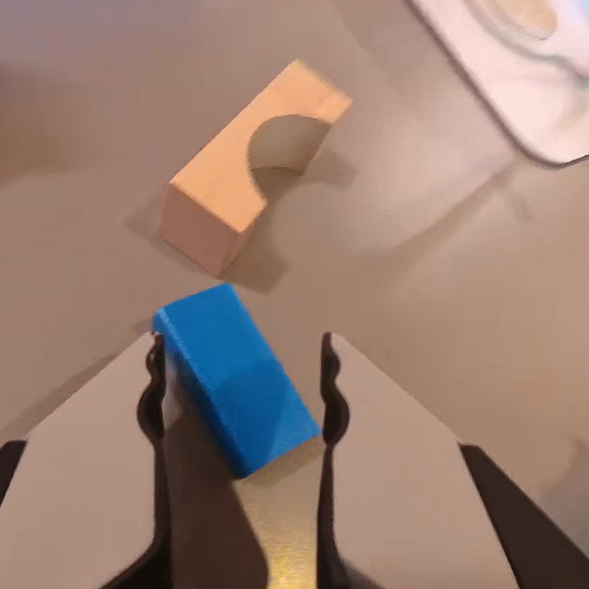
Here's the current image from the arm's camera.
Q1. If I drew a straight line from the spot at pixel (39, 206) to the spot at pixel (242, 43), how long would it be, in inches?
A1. Around 5.5 inches.

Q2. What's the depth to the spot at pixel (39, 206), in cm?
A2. Around 17.6 centimeters.

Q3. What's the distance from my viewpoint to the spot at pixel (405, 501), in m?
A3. Around 0.078 meters.

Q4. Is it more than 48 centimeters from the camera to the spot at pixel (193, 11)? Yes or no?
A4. No.

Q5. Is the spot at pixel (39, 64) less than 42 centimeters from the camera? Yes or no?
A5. Yes.

